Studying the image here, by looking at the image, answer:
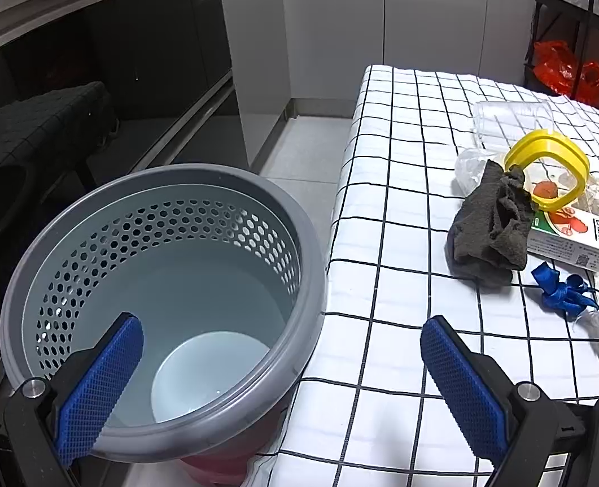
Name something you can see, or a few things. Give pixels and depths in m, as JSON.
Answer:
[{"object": "grey perforated bin", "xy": [170, 294], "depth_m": 0.390}]

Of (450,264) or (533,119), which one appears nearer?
(450,264)

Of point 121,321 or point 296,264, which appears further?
point 296,264

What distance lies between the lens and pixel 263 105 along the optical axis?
968mm

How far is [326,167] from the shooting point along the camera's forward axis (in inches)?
42.67

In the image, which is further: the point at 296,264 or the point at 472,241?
the point at 296,264

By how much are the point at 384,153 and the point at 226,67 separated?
0.509 m

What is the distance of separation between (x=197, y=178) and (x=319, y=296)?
0.179 meters

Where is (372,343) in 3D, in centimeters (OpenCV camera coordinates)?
(4.6, 6.3, 20.8)

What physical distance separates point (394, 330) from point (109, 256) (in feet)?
0.961

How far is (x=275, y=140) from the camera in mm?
1170

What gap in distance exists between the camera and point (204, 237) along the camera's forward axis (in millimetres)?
370

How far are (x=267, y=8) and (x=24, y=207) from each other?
2.944ft

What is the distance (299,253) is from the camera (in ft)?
0.784

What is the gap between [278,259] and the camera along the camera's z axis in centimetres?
31.3

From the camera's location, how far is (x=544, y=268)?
0.205 meters

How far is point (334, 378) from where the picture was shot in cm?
19.4

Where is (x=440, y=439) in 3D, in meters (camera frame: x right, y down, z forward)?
(0.080, 0.111, 0.161)
